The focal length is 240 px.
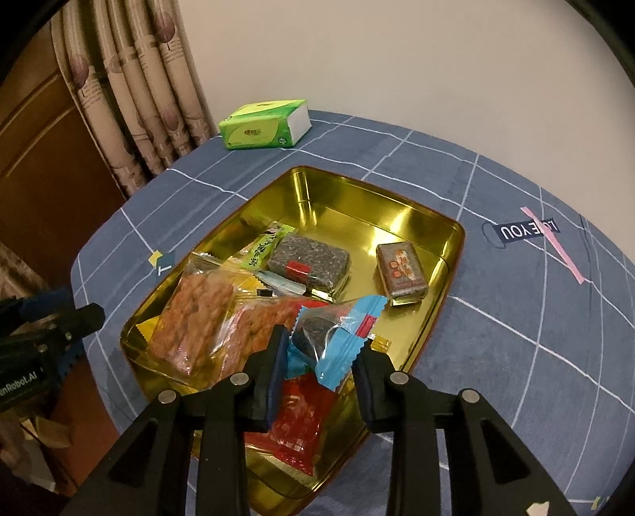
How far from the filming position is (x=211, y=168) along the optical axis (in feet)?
1.174

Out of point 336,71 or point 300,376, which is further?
point 336,71

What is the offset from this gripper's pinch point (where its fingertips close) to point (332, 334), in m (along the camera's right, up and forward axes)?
(0.006, 0.010, -0.031)

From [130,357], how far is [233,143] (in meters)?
0.374

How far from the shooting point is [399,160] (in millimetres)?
309

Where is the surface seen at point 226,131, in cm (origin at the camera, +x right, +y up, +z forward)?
(-15.4, 23.8, 35.5)

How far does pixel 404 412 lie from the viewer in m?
0.060

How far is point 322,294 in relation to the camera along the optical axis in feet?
0.613

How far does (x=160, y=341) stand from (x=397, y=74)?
48.5cm

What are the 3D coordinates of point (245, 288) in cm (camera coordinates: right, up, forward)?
(-4.9, -1.3, 16.6)

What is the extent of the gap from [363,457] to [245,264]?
6.82 inches

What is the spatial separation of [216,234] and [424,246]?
185 mm

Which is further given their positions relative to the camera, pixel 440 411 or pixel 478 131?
pixel 478 131

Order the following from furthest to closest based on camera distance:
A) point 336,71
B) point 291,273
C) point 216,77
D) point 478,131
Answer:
point 216,77 → point 336,71 → point 478,131 → point 291,273

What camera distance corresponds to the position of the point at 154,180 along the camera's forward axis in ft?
1.252

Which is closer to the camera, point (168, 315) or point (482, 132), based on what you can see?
point (168, 315)

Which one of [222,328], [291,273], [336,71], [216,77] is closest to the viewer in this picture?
[222,328]

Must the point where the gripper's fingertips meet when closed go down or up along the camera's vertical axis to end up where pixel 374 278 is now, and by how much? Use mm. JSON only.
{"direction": "up", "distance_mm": 29}

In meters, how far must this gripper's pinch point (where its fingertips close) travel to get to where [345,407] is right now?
0.062

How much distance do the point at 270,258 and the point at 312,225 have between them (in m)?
0.071

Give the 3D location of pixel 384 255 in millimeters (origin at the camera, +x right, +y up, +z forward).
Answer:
(54, 12, 190)

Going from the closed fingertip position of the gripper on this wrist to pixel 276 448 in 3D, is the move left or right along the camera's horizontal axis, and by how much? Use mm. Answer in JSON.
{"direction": "left", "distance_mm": 23}

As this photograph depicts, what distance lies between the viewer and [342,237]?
233 mm

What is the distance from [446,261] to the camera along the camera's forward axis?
199 millimetres

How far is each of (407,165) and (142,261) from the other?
37.2 centimetres

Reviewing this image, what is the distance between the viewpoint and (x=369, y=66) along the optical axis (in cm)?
32.3

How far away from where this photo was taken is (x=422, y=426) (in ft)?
0.177
